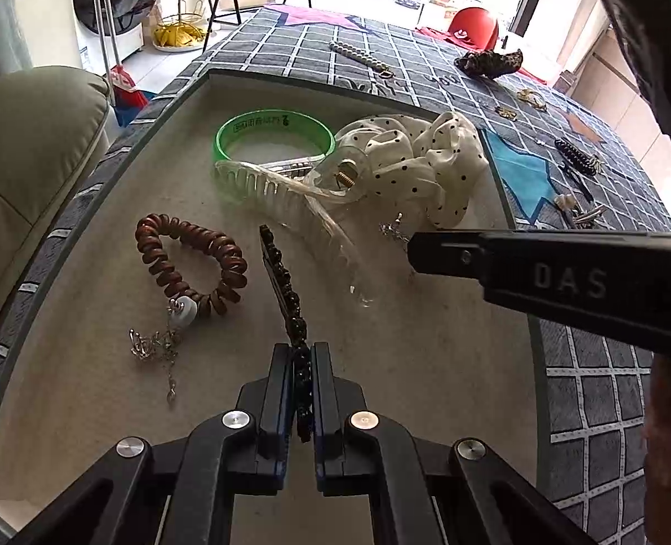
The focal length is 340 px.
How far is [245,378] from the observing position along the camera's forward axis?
0.13 metres

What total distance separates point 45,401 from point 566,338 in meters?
0.28

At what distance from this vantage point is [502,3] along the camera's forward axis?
4.775ft

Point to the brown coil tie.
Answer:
(189,263)

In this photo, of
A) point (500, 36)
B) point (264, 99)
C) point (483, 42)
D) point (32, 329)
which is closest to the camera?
point (32, 329)

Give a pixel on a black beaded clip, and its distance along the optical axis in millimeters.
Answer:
[280, 274], 135 millimeters

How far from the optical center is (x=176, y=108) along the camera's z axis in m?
0.18

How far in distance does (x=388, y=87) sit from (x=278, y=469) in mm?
343

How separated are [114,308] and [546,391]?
0.631ft

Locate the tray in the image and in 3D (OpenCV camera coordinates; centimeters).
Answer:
(456, 366), at (5.9, 4.5, 15.4)

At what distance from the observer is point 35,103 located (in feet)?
0.94

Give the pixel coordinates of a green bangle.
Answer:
(275,136)

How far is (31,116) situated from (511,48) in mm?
2192

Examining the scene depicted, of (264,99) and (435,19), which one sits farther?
(435,19)

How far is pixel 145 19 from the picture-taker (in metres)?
1.29

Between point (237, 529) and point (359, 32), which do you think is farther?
point (359, 32)

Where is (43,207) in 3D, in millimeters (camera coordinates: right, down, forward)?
(-359, -80, 304)

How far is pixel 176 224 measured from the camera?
15.2cm

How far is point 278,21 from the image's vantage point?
39.6 centimetres

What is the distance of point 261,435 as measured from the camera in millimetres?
77

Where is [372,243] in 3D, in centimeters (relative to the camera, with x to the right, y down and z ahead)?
(1.9, -1.5, 18.1)
